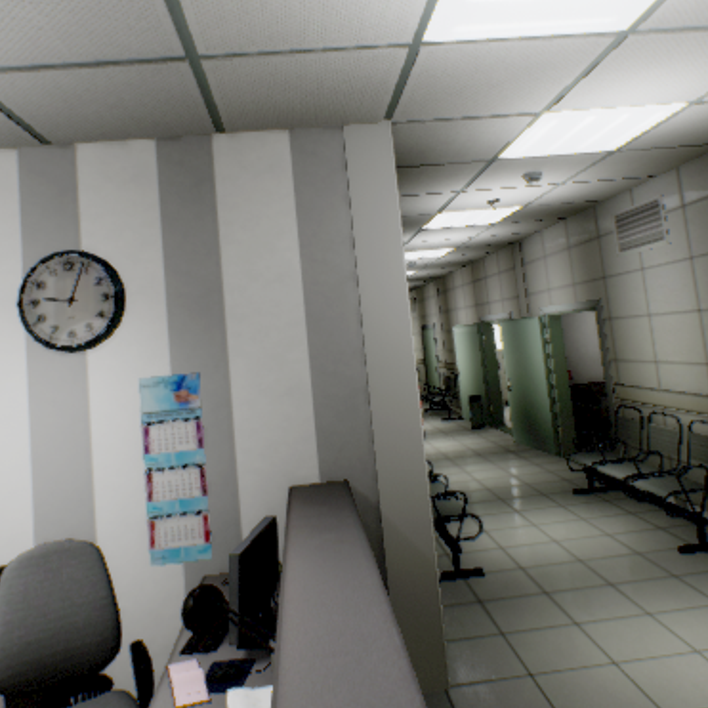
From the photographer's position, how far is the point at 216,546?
3597 mm

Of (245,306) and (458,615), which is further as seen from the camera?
(458,615)

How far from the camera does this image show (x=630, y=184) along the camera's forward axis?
6.12 meters

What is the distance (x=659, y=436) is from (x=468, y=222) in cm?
315

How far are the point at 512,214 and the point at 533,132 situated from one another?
127 inches

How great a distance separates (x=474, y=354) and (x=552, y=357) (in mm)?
3587

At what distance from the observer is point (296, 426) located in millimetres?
3621

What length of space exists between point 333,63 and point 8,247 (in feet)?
7.12

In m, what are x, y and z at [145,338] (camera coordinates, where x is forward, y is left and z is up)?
(3.53, 1.21, 0.11)

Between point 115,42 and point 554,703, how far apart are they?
386cm

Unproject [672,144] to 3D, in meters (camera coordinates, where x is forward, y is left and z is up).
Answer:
(4.74, -2.53, 1.69)

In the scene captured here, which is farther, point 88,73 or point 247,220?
point 247,220

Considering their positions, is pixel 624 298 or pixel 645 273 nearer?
pixel 645 273

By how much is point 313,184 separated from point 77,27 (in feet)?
5.38

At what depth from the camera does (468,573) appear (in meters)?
5.21

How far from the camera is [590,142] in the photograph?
446 centimetres

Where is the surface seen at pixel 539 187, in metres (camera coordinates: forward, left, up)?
(5.88, -1.82, 1.65)

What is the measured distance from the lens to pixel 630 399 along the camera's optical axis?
6.98 meters

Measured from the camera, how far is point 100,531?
3.54 meters

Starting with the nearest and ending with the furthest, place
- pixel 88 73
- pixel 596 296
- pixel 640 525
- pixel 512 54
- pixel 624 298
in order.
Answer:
pixel 88 73, pixel 512 54, pixel 640 525, pixel 624 298, pixel 596 296

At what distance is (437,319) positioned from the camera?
52.4 ft

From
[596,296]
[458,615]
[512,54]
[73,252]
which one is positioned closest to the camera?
[512,54]

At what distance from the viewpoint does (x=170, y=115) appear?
3154 millimetres
